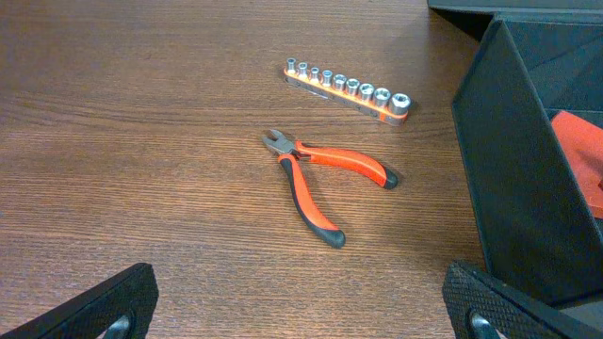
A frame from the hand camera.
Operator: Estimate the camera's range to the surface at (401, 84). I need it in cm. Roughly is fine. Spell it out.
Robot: Twenty-nine centimetres.
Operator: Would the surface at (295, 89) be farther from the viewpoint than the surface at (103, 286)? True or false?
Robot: True.
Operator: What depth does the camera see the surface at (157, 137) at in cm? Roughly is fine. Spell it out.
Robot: Twenty-six centimetres.
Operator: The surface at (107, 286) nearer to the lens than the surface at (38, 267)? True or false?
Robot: True.
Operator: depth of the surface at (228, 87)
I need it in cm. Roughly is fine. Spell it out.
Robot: Twenty-nine centimetres.
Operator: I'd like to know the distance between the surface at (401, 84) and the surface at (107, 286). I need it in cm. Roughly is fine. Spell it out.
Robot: Twenty-eight centimetres.
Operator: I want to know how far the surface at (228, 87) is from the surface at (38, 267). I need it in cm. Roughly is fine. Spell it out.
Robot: Twenty centimetres.
